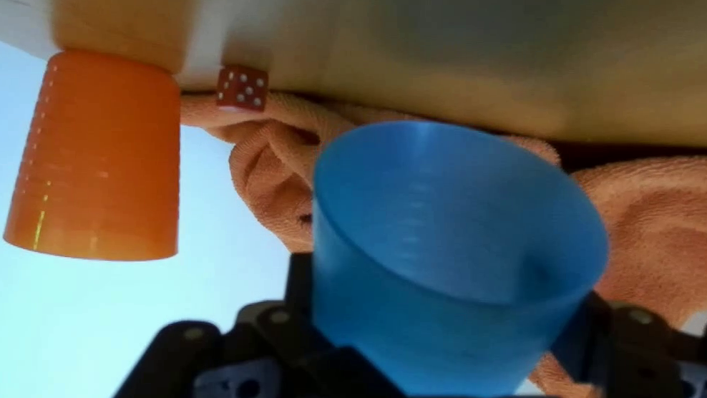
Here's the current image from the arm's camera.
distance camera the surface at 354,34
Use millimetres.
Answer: It's 134 millimetres away.
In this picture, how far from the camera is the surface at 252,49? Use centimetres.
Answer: Maybe 16.8 centimetres.
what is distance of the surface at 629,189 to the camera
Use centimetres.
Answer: The depth is 24.2 centimetres.
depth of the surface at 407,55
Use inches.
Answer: 5.8 inches or so.
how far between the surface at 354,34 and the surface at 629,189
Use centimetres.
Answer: Roughly 16.7 centimetres in a straight line.
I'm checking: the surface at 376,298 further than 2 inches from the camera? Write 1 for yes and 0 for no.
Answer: 1
